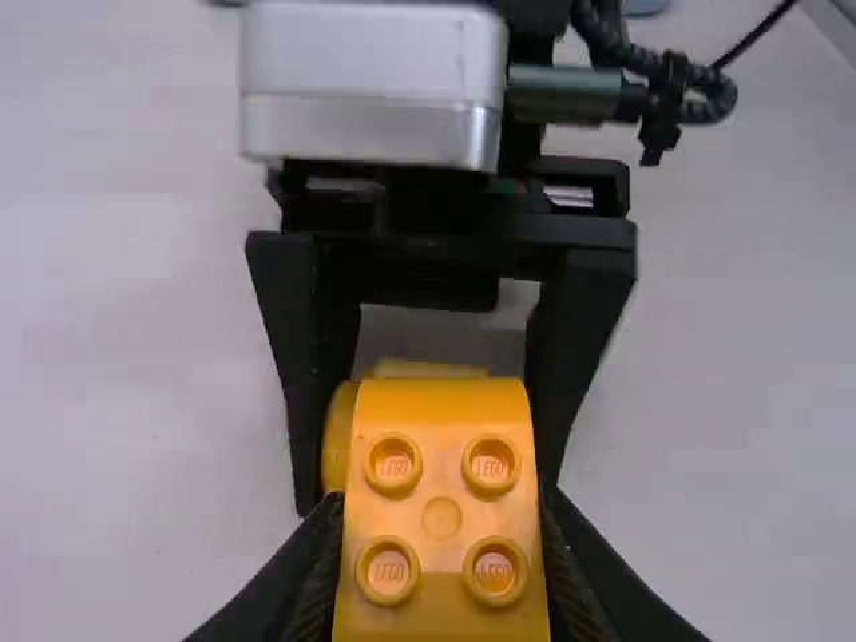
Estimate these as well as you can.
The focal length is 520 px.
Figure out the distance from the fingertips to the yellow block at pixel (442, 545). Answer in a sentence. The gap from the gripper tips to the yellow block at pixel (442, 545) is around 0.6 in.
